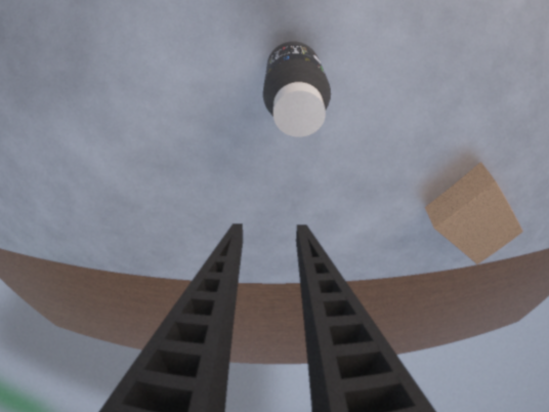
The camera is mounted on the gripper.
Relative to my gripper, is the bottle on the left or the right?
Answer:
right
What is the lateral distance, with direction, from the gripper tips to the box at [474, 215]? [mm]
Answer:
255 millimetres to the right.
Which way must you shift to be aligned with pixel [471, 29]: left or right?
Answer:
My answer: right.
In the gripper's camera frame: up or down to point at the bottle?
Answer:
The gripper should go up.
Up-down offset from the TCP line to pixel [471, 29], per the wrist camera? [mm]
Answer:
Roughly 110 millimetres up.
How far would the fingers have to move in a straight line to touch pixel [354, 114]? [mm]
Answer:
Looks like 193 millimetres.
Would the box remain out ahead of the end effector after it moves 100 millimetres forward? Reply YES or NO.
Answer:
YES.
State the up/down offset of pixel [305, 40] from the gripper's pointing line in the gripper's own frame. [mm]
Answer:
Around 80 millimetres up, I think.
